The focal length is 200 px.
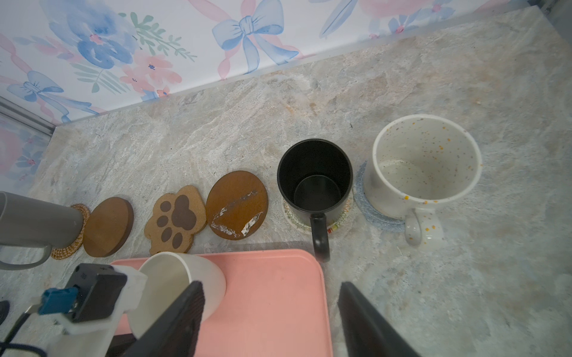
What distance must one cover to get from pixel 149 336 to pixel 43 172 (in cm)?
75.3

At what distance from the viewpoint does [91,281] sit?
167mm

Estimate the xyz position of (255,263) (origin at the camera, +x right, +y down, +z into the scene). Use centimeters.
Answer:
(-2.7, 12.0, 30.5)

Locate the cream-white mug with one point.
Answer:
[210, 278]

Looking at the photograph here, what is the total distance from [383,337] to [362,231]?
0.241 m

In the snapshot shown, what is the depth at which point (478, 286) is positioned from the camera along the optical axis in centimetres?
23.1

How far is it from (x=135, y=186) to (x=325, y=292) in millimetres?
423

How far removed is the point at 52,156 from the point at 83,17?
398 millimetres

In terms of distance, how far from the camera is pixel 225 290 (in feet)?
0.989

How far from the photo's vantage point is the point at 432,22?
0.377m

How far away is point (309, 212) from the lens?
211 mm

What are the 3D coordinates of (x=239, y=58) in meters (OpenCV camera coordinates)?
(-0.072, -0.243, 0.436)

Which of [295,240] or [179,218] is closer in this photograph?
[295,240]

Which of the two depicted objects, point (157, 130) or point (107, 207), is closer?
point (107, 207)

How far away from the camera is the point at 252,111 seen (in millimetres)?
419

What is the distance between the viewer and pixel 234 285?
30.3cm

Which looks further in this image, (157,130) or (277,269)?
(157,130)

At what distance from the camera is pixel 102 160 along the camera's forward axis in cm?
49.6
